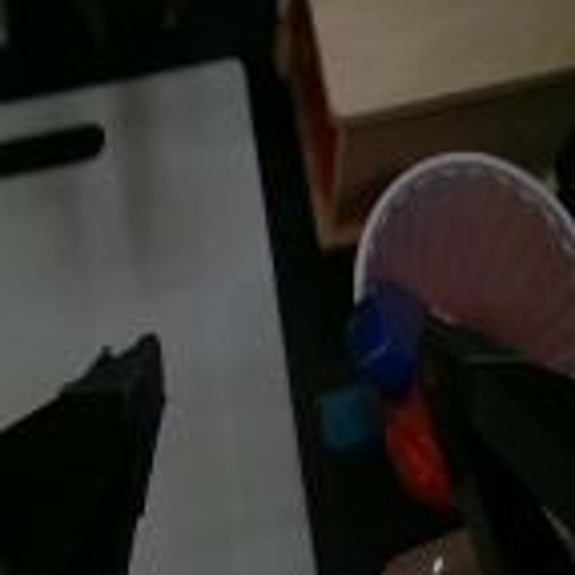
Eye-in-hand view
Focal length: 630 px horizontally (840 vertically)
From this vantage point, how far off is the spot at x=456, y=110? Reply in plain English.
About 0.310 m.
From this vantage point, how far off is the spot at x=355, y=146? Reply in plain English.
About 0.311 m.
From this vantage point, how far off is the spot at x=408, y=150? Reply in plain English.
About 0.324 m.
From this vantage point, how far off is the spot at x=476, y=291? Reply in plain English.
About 0.329 m.
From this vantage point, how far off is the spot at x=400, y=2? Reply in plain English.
About 0.311 m.
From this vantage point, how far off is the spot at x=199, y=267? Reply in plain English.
About 0.376 m.
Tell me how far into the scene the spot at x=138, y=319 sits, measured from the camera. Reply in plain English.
Roughly 0.363 m from the viewpoint.
